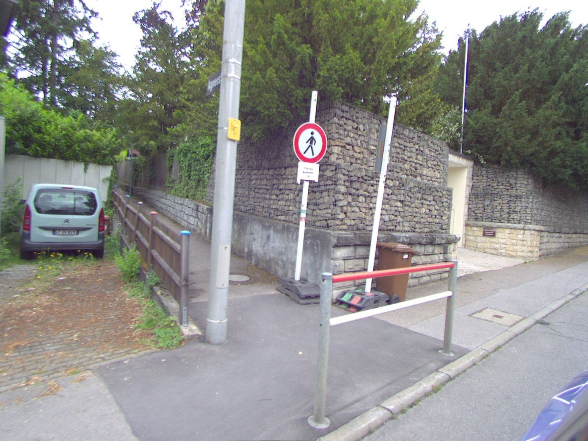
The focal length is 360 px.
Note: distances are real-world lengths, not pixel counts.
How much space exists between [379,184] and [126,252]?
463 cm

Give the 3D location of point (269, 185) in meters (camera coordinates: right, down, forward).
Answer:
(-0.50, -0.69, 7.46)

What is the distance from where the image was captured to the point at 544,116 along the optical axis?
1205 centimetres

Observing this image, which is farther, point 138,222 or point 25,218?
point 138,222

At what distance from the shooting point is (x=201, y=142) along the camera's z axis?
37.7ft

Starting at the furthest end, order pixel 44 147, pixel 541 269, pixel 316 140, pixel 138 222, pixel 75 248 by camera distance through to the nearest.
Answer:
1. pixel 44 147
2. pixel 138 222
3. pixel 541 269
4. pixel 75 248
5. pixel 316 140

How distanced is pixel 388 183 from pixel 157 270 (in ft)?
14.3

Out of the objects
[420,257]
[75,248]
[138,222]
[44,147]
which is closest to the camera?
[420,257]

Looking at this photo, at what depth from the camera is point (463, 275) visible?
8.41 m

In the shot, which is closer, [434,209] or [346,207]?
[346,207]

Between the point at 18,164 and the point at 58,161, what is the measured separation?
50.4 inches

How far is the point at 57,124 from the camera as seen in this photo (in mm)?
12778

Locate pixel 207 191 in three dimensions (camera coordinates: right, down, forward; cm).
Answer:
(-262, -83, 1083)

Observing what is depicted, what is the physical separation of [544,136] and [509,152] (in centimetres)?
106

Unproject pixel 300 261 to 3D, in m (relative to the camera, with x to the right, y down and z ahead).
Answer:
(0.10, 0.65, 6.06)

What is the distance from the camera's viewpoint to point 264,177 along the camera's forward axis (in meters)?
7.79

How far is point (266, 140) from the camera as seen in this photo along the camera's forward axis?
775 centimetres

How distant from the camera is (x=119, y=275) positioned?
696 cm

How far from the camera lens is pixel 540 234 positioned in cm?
1313

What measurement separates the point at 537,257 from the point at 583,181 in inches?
193

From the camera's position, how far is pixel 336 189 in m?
5.72

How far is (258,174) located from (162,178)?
33.3 ft

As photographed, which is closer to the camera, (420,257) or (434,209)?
(420,257)
